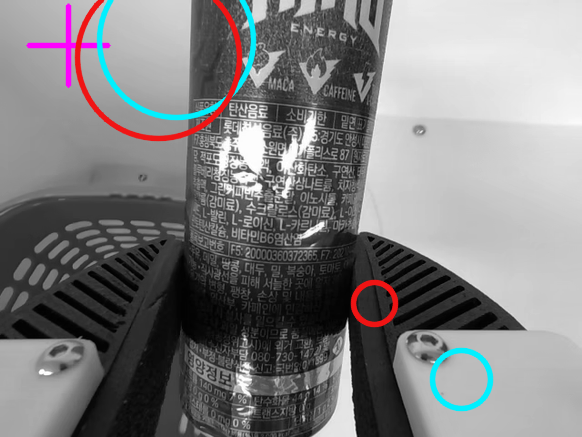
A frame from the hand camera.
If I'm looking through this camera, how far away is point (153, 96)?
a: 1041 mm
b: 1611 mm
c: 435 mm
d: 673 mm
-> c
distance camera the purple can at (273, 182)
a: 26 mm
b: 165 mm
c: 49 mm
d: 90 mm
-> d
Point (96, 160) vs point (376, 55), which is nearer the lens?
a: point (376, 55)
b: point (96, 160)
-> a
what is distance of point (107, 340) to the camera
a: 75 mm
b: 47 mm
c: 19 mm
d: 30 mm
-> a
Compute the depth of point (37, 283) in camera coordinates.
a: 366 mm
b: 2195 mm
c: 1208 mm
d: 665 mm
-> a
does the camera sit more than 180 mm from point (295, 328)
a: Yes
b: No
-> b
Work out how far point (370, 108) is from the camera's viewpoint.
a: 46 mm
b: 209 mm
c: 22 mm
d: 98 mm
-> d
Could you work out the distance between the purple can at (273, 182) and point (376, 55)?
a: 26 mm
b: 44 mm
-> b
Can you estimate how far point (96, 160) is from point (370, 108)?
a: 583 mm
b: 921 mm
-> a
